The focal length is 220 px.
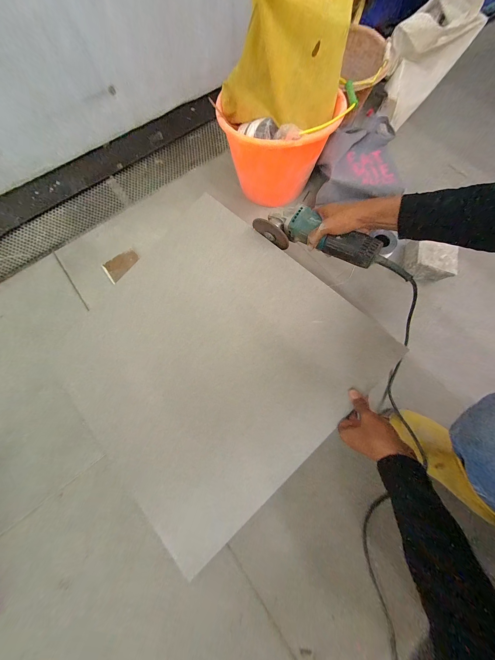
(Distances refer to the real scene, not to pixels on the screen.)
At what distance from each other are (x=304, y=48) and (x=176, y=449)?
0.85m

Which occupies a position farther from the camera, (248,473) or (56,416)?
(56,416)

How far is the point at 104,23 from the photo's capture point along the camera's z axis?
0.50 meters

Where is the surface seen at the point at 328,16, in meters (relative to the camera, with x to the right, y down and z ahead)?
(0.154, -0.590, 0.406)

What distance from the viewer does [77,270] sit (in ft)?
2.07

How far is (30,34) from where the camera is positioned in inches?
17.98

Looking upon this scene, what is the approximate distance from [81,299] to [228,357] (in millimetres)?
463

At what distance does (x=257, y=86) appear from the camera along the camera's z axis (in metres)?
0.47

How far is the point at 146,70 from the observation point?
2.007ft

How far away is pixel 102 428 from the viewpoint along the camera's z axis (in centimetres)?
49.7

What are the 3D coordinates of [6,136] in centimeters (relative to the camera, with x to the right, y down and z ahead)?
(-59.8, -48.1, 53.5)

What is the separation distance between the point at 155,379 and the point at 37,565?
0.50 metres

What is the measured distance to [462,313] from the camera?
57.0 cm

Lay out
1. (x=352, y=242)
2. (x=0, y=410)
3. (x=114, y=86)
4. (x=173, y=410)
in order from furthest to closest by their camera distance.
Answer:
(x=114, y=86) → (x=0, y=410) → (x=173, y=410) → (x=352, y=242)

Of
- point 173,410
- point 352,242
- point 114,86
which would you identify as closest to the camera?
point 352,242

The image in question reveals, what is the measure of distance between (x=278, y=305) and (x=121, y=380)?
40.5 centimetres

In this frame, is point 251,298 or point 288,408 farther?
point 251,298

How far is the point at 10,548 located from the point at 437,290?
1.17 m

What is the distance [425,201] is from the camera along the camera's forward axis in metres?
0.35

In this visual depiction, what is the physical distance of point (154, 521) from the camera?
436 mm

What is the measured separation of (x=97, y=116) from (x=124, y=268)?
433mm

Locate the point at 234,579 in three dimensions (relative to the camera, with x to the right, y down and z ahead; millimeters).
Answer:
(-25, 498, 429)
